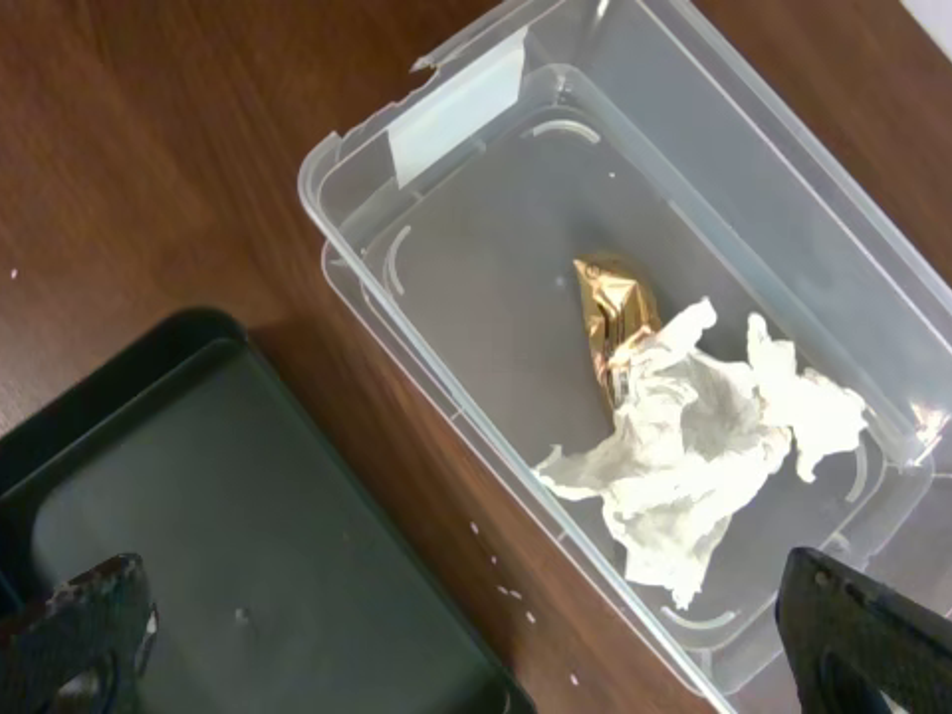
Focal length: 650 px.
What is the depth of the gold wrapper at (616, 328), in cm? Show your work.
Actual size ≈ 4.0 cm
Edges: (587, 335), (658, 319)
Size in the image = √((658 − 587)² + (335 − 319)²) = 73 px
Distance = focal length × actual size / size in the image = 650 × 4.0 / 73 = 35.6 cm
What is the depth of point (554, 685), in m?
0.337
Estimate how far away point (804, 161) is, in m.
0.284
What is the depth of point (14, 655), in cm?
6.7
